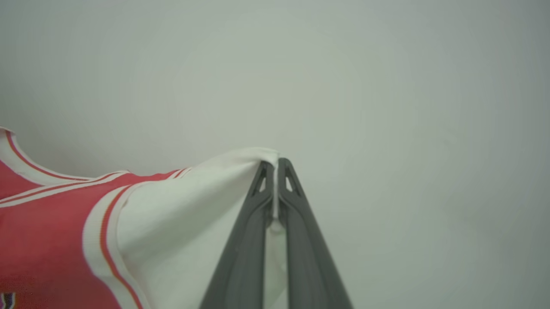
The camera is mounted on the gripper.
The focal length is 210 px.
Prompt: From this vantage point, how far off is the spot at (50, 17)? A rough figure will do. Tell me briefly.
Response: Close to 10 in.

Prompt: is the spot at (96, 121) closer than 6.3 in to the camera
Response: no

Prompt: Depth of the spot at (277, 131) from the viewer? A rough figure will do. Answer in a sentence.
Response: I'd estimate 12 in.

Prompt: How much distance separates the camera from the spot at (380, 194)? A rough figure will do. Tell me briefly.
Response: Roughly 13 in.

